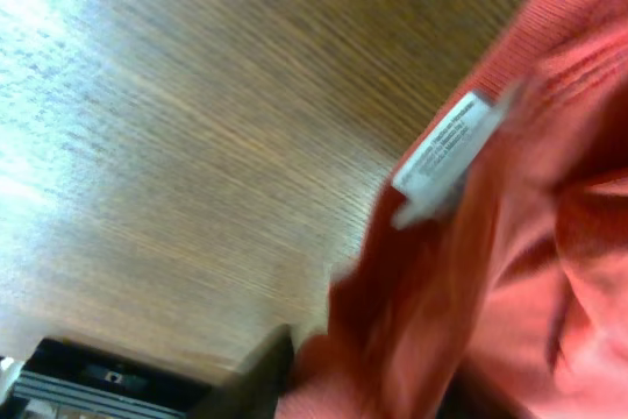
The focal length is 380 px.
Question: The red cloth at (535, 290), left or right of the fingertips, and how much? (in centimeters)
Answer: right 6.4

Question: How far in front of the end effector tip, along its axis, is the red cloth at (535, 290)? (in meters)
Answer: 0.039

